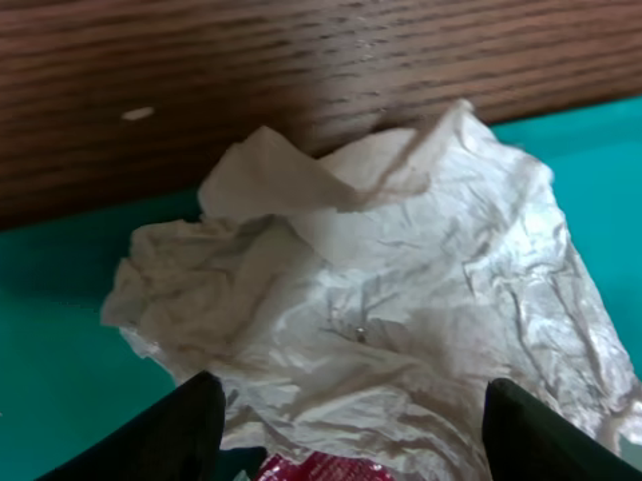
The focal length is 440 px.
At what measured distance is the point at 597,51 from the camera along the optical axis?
112 mm

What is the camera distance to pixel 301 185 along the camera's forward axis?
3.82 inches

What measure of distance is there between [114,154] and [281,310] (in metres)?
0.055

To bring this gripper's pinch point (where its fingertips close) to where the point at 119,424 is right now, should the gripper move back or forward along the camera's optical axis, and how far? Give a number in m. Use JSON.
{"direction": "forward", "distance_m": 0.028}

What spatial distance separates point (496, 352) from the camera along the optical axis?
10.5cm

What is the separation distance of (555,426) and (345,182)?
0.063m

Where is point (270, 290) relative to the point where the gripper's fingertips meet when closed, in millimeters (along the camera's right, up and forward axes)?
(-18, 23, 4)

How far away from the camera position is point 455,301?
0.105 meters

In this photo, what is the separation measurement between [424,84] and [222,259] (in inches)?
2.64

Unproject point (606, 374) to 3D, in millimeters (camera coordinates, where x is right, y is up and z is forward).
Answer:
(74, -35, 107)

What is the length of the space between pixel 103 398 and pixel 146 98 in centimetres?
7.9

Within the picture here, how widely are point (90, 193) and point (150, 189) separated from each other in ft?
0.046

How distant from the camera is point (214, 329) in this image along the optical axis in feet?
0.326

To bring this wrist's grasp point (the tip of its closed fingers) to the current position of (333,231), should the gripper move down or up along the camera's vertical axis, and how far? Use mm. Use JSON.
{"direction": "up", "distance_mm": 36}

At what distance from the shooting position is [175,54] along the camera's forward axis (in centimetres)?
10.3

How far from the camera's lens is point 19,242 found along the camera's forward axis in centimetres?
10.6

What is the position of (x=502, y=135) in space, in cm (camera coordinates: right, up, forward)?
(4.4, 2.5, 10.2)

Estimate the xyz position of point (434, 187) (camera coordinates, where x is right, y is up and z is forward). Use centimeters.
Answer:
(2.6, 1.2, 9.9)

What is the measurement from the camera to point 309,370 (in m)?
0.101

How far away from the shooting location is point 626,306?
0.132m

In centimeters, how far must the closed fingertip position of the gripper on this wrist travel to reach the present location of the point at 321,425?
1.3
